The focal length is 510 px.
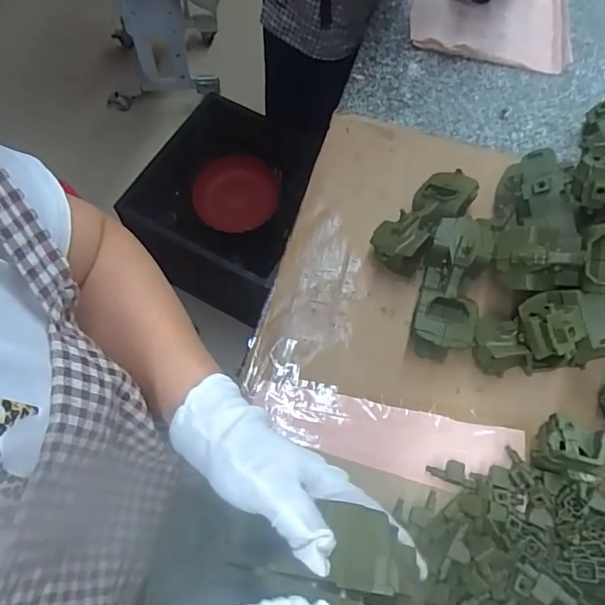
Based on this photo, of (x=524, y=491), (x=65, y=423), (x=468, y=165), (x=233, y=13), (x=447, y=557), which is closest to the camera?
(x=65, y=423)

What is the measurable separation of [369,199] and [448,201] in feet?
0.394

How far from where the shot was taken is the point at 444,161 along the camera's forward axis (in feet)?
2.544

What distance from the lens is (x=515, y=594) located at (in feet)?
1.743

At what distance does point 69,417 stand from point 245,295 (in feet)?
3.400

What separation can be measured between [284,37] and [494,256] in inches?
26.43

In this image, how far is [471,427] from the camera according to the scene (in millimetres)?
657

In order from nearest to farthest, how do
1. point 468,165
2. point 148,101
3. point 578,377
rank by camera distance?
point 578,377 < point 468,165 < point 148,101

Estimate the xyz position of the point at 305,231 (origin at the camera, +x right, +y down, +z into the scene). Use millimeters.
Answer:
(5, -105, 750)

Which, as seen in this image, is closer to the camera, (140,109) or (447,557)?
(447,557)

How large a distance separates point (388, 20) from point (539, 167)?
447mm

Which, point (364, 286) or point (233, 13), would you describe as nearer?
point (364, 286)

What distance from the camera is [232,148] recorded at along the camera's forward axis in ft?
4.247

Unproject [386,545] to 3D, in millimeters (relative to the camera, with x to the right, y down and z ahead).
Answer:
(42, 123, 255)

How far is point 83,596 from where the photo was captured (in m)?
0.286

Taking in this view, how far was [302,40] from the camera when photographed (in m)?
1.032

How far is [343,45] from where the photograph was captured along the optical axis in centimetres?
102.9

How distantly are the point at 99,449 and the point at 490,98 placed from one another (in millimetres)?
864

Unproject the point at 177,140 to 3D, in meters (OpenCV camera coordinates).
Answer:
(-0.318, -0.414, 1.294)

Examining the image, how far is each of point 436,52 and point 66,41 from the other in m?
1.159

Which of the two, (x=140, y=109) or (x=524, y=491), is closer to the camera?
(x=524, y=491)

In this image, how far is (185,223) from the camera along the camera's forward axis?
1.352 metres

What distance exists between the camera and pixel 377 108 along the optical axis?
85.1 cm
